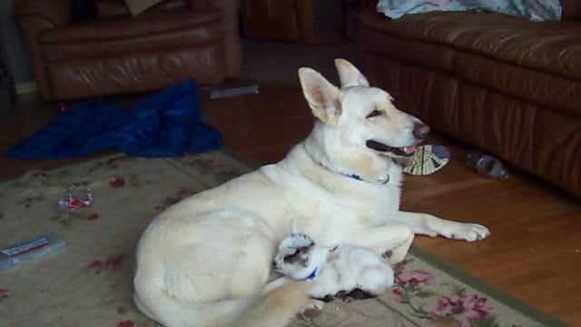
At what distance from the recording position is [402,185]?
260cm

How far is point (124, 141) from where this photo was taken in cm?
333

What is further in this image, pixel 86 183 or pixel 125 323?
pixel 86 183

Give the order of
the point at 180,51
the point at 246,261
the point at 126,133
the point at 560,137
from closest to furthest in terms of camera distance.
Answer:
1. the point at 246,261
2. the point at 560,137
3. the point at 126,133
4. the point at 180,51

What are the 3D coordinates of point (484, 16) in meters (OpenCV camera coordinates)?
(0.94, -0.71, 3.03)

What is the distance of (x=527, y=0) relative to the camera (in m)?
3.01

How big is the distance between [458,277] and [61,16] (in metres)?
3.67

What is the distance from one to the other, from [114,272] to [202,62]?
2778 millimetres

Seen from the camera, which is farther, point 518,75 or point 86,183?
point 86,183

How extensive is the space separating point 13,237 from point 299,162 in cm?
121

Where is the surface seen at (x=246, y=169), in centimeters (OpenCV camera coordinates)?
(-21, 3, 293)

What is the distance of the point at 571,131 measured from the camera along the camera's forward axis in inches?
87.7

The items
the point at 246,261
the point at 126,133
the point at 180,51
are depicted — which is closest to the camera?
the point at 246,261

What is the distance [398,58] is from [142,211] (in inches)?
64.2

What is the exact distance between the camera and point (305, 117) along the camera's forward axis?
3.81m

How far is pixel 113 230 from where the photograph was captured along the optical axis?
2387mm

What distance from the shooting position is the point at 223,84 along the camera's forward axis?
16.0ft

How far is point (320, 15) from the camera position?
6402mm

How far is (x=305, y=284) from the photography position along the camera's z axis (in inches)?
57.8

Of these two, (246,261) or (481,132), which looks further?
(481,132)

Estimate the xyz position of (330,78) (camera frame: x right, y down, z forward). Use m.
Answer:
(0.30, -0.63, 4.63)

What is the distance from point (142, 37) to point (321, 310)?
3256 mm

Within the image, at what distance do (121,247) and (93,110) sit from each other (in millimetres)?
1746
